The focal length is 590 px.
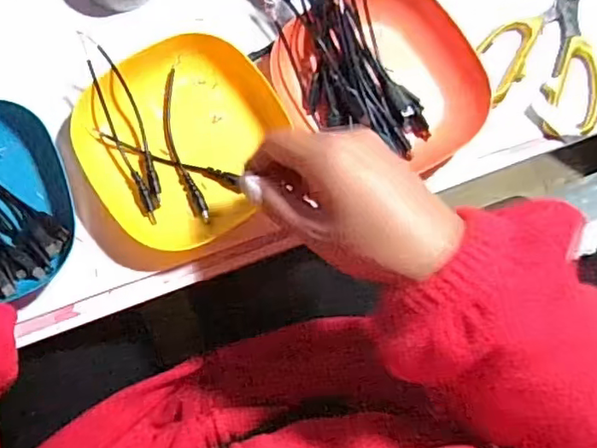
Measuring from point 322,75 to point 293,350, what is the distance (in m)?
0.204

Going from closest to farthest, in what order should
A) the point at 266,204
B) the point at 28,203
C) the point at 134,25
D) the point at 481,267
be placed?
the point at 481,267
the point at 266,204
the point at 28,203
the point at 134,25

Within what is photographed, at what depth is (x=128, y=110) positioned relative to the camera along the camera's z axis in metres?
0.418

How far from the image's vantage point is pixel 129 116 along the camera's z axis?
0.417 metres

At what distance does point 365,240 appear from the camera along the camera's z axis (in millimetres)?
315

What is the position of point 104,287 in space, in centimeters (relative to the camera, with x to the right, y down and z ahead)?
(-13.7, 4.5, 40.1)

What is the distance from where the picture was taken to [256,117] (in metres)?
0.435

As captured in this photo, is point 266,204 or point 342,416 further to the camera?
point 342,416

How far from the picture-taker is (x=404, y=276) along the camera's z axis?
1.012 feet

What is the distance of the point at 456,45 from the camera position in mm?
445

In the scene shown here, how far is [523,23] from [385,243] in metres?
0.264

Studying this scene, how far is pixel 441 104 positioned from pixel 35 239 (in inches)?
12.17

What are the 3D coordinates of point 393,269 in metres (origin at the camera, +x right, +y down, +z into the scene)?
(0.045, 0.023, 0.310)

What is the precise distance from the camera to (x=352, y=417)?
16.47 inches

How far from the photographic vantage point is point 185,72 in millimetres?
432

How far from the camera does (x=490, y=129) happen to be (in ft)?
1.580

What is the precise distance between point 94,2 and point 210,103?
0.123 m

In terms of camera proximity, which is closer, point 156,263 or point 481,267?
point 481,267

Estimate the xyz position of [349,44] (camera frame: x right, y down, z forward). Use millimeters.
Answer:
(33, -127, 435)

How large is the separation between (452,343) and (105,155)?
10.33 inches

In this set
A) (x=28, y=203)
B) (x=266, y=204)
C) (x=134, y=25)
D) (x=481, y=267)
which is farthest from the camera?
(x=134, y=25)

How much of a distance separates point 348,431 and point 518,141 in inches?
9.90

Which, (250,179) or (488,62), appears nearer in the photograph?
(250,179)
